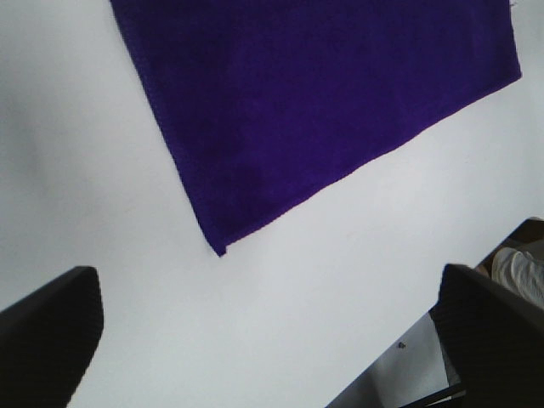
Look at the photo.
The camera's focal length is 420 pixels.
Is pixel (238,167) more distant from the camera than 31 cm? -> No.
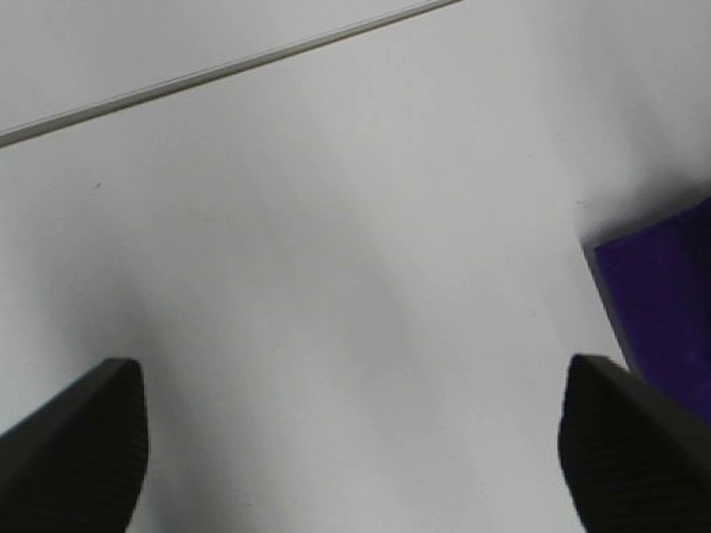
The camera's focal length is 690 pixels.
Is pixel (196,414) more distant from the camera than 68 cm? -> No.
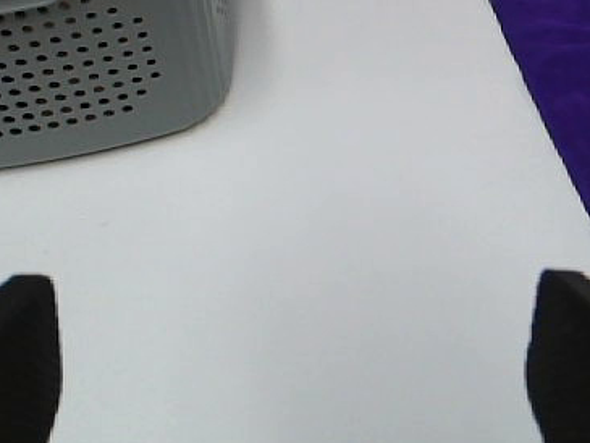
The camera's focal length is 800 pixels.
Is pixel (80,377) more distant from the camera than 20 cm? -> Yes.
